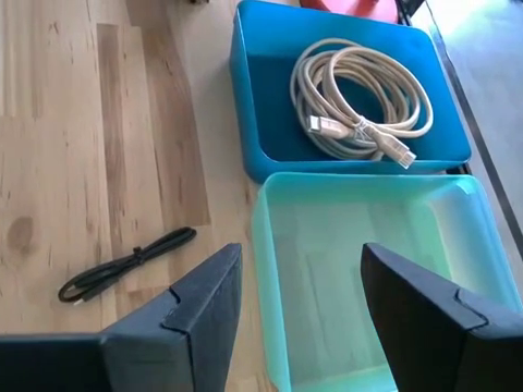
Query: Next: the point at (406, 255) or the point at (190, 228), which is closer to the camera?
A) the point at (190, 228) B) the point at (406, 255)
Result: A) the point at (190, 228)
Query: Out of the point at (329, 23) and the point at (484, 141), which one is the farther away?
A) the point at (484, 141) B) the point at (329, 23)
Result: A) the point at (484, 141)
Query: What's the z-distance of the point at (453, 113) from the camera?
A) 0.209 m B) 0.412 m
Result: B) 0.412 m
Query: Does the point at (254, 136) fall at a range of less than 0.1 m from the camera?
A) Yes B) No
Result: B) No
Query: How far into the scene is the point at (50, 61), counting from the camera?
A) 0.161 m B) 0.235 m C) 0.343 m
Result: C) 0.343 m
